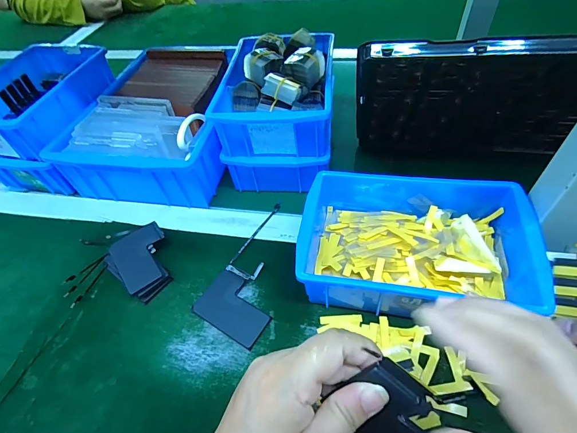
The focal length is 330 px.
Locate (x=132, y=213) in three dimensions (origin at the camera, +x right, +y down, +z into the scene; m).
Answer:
(-0.204, -0.004, 0.434)

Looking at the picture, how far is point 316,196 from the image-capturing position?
0.34 metres

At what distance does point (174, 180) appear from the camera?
393 millimetres

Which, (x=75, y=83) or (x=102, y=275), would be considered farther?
(x=75, y=83)

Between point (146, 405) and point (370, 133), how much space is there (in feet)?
1.30

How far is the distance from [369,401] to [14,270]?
1.418 feet

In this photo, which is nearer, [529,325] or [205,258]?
[529,325]

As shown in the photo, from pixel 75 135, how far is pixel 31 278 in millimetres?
185

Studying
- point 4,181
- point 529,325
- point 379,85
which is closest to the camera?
point 529,325

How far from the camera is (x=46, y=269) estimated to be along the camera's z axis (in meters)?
0.39

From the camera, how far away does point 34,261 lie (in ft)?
1.31

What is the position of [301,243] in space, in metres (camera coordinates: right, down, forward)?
(0.012, 0.024, 0.303)

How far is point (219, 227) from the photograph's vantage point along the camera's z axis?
16.03 inches

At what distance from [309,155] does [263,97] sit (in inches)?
3.45

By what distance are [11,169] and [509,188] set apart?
2.026ft

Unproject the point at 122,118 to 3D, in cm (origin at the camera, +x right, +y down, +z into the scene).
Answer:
(-22.4, -13.3, 44.5)

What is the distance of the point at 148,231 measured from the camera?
38.4cm

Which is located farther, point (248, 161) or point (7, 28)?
point (7, 28)

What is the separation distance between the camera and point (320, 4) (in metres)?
0.77

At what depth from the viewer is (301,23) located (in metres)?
0.80

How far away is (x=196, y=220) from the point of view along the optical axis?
16.55 inches

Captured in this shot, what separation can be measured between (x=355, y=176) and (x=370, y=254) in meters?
0.10

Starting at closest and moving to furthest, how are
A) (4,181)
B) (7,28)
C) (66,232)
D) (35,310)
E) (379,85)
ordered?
(379,85) < (35,310) < (66,232) < (4,181) < (7,28)
